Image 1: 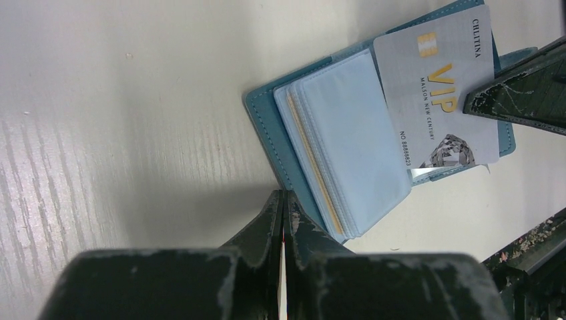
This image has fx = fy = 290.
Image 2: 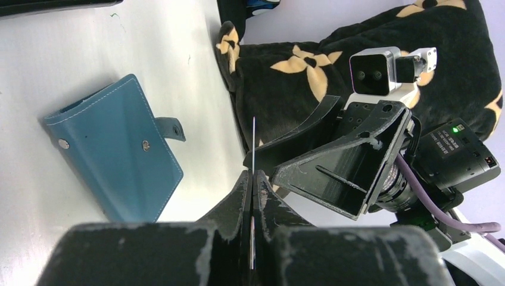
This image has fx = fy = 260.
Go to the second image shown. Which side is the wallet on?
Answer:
left
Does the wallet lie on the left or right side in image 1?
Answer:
right
